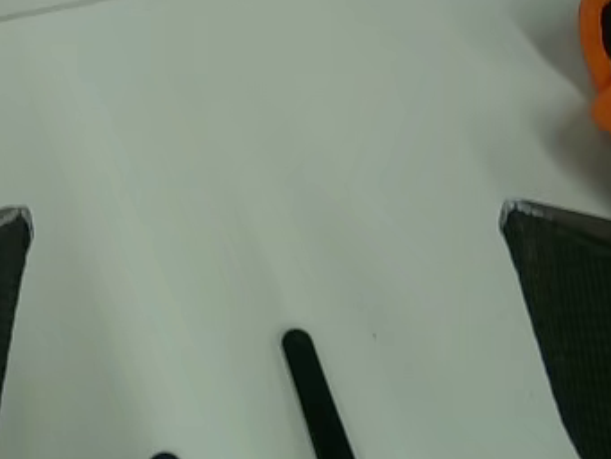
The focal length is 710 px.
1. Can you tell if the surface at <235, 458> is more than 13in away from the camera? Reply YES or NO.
NO
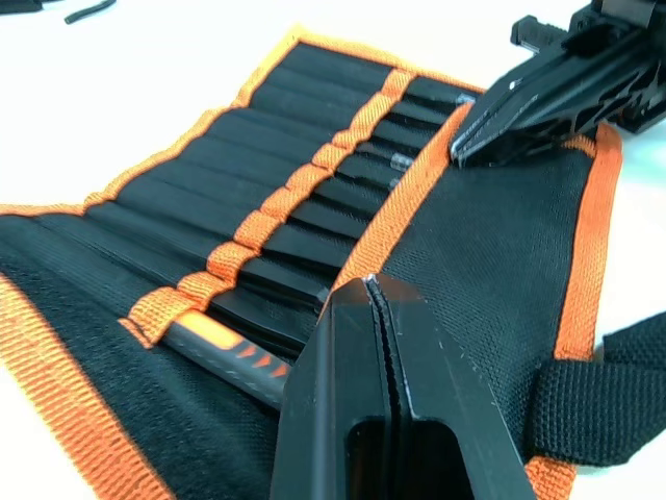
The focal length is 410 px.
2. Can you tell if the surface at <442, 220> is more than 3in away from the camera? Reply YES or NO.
YES
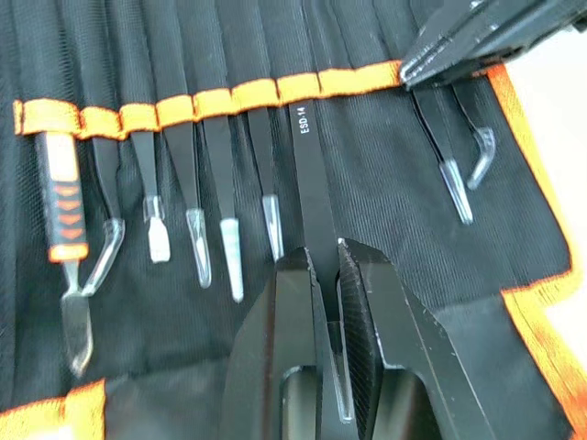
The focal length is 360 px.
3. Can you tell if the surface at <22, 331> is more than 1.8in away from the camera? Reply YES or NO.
YES
